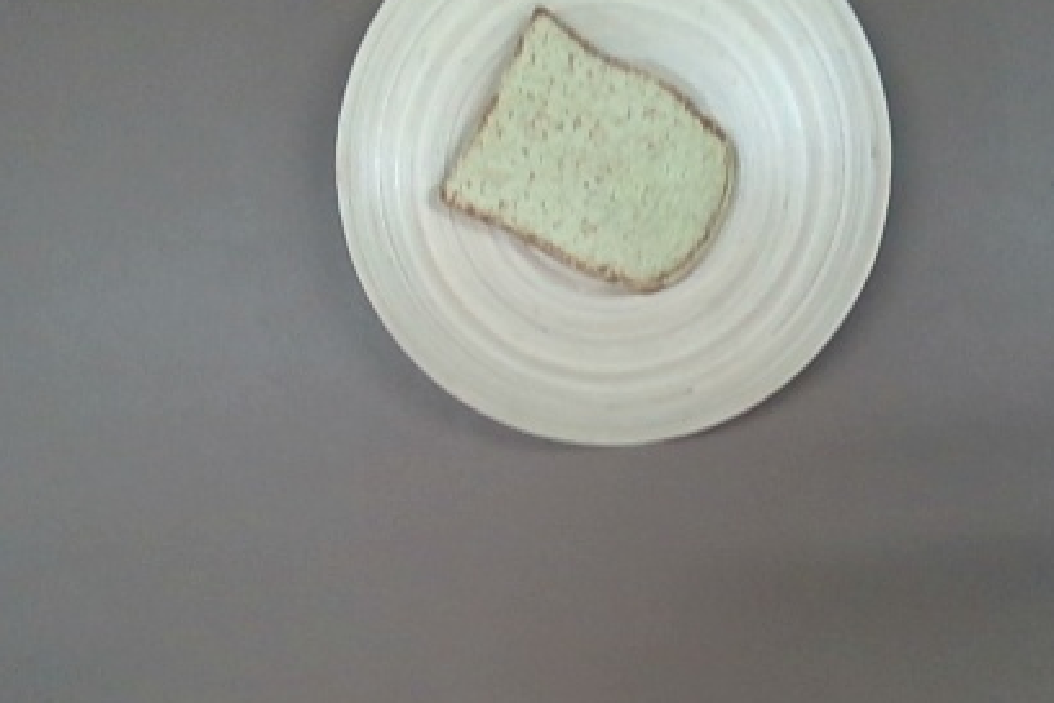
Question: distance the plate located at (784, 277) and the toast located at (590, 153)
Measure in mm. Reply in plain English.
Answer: From the plate to the toast it is 129 mm.

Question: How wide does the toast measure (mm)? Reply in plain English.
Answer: The span of the toast from edge to edge is 141 mm.

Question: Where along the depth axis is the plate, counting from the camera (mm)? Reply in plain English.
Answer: In camera coordinates, the plate has a depth of 569 mm.

